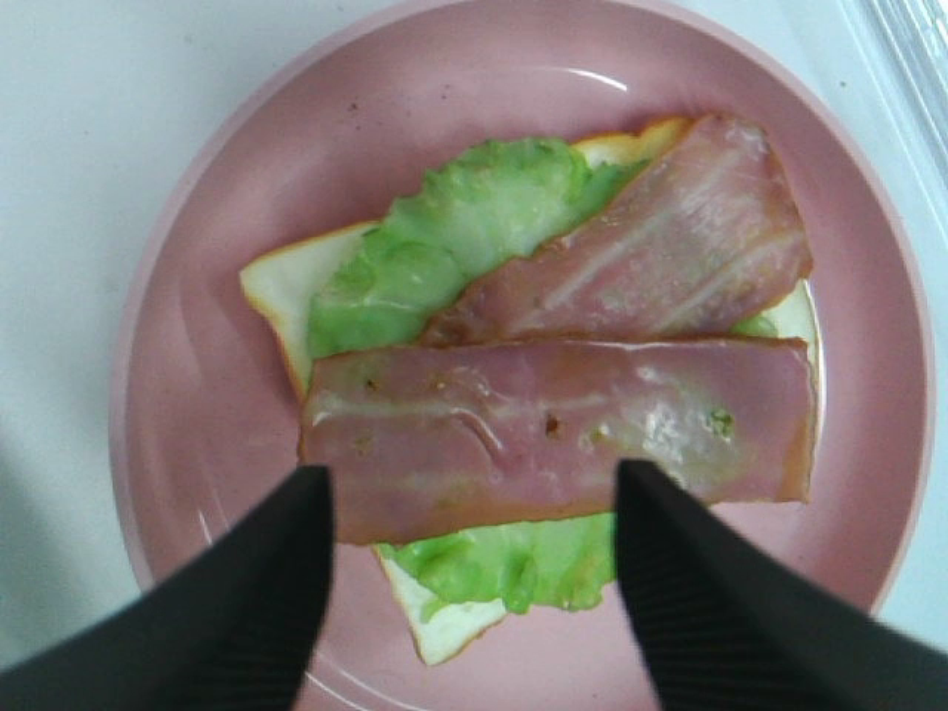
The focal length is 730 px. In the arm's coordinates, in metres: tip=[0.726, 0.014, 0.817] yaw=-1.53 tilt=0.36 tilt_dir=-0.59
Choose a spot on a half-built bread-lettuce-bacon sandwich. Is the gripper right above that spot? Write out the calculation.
Half-built bread-lettuce-bacon sandwich: at (554, 314)
Going straight down, the gripper lands at: (423, 449)
Offset right in the image ≈ 0.031 m
Offset up in the image ≈ 0.030 m
Image right, in the arm's axes = (cos(yaw), sin(yaw)) = (cos(-1.53), sin(-1.53)) = (0.041, -0.999)
Image up, in the arm's axes = (-sin(yaw), cos(yaw)) = (0.999, 0.041)
Move = offset right × image right + offset up × image up = 0.031 × (0.041, -0.999) + 0.030 × (0.999, 0.041) = (0.031, -0.030) m
Target = tip + move = (0.726, 0.014) + (0.031, -0.030) = (0.757, -0.016) m
Distance to move = √(0.031² + (-0.030)²) = 0.043 m
Lined up (within 0.02 m)? 0.043 ≥ 0.02, so no
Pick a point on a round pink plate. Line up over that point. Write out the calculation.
Round pink plate: at (425, 80)
Going straight down, the gripper lands at: (423, 449)
Offset right in the image ≈ 0.005 m
Offset up in the image ≈ 0.088 m
Image right, in the arm's axes = (cos(yaw), sin(yaw)) = (cos(-1.53), sin(-1.53)) = (0.041, -0.999)
Image up, in the arm's axes = (-sin(yaw), cos(yaw)) = (0.999, 0.041)
Move = offset right × image right + offset up × image up = 0.005 × (0.041, -0.999) + 0.088 × (0.999, 0.041) = (0.088, -0.001) m
Target = tip + move = (0.726, 0.014) + (0.088, -0.001) = (0.814, 0.013) m
Distance to move = √(0.088² + (-0.001)²) = 0.088 m
Lined up before the move (within 0.02 m)? 0.088 ≥ 0.02, so no
